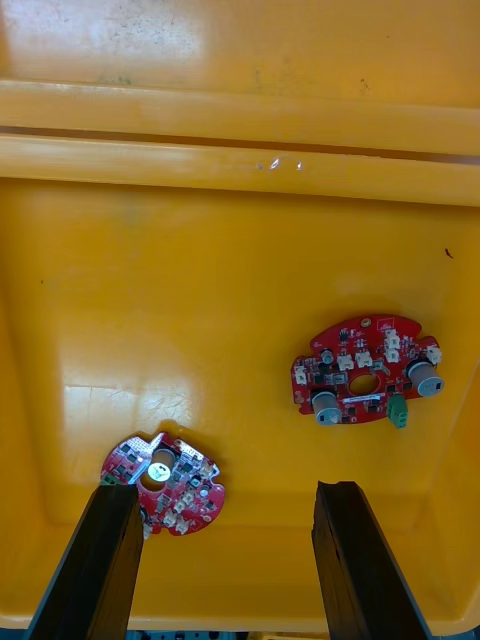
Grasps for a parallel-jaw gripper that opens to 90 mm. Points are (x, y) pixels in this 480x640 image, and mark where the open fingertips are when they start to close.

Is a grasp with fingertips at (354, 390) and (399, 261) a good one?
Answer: No

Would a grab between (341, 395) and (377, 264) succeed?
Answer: No

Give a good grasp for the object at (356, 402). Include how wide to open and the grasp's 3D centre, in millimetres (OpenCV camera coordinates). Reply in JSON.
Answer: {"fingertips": [[308, 421], [340, 300]], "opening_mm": 89, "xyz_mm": [58, 34, 246]}

